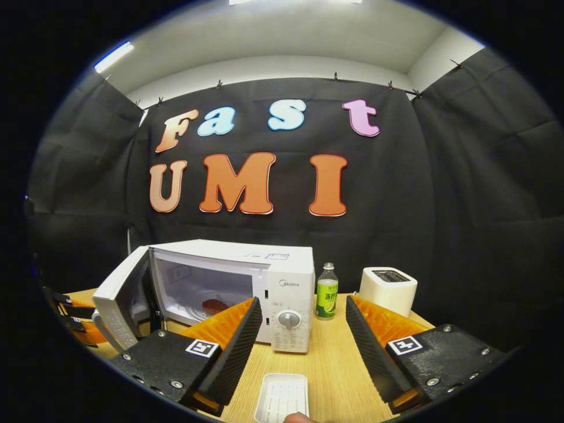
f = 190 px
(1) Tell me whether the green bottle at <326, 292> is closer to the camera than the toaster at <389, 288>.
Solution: no
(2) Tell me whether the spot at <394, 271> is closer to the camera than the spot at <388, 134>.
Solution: yes
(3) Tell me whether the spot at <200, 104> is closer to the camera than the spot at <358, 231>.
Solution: no
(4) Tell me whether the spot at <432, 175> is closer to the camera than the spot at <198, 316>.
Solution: no
